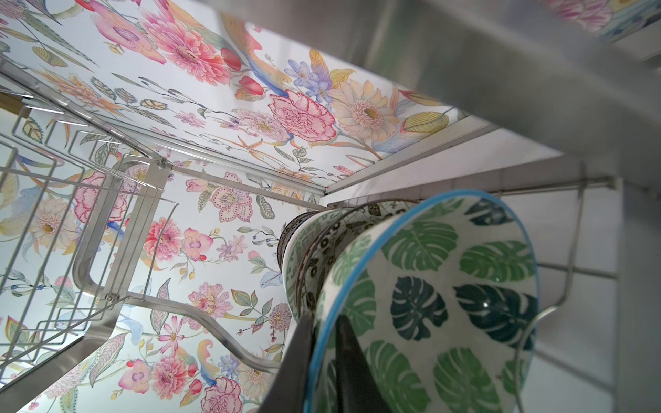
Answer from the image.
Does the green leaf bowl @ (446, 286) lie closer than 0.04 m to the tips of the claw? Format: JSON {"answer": false}
